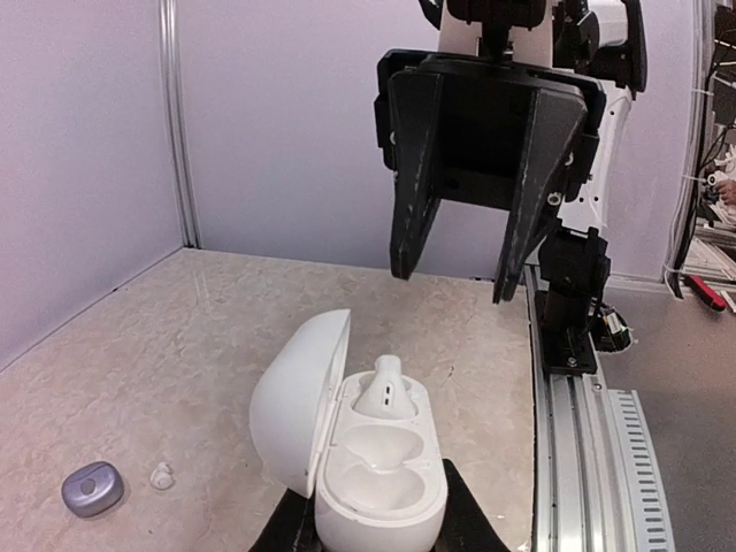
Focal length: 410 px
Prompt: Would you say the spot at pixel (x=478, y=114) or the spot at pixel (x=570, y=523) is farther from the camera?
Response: The spot at pixel (x=570, y=523).

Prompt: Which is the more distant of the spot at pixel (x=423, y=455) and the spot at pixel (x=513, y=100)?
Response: The spot at pixel (x=513, y=100).

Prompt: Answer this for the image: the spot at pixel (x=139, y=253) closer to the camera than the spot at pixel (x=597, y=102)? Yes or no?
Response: No.

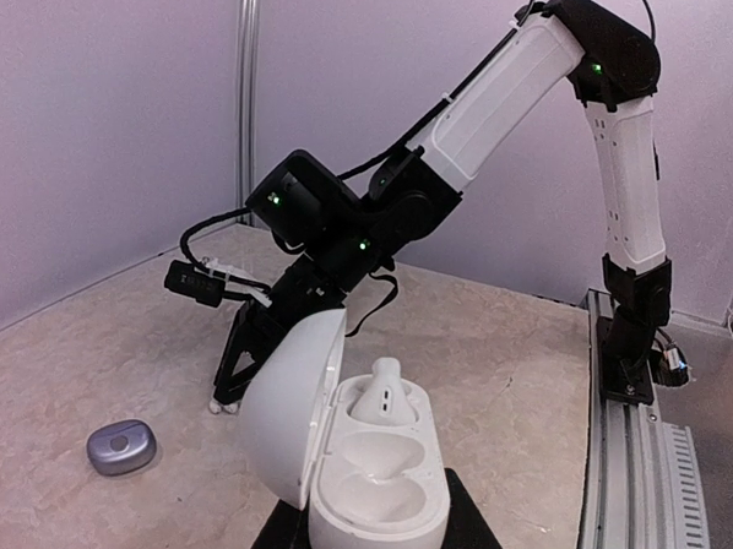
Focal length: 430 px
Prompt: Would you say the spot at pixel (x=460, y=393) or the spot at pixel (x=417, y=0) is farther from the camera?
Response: The spot at pixel (x=417, y=0).

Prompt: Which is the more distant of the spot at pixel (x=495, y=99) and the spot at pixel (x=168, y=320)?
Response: The spot at pixel (x=168, y=320).

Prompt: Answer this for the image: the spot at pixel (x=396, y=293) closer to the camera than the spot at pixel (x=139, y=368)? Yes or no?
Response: No.

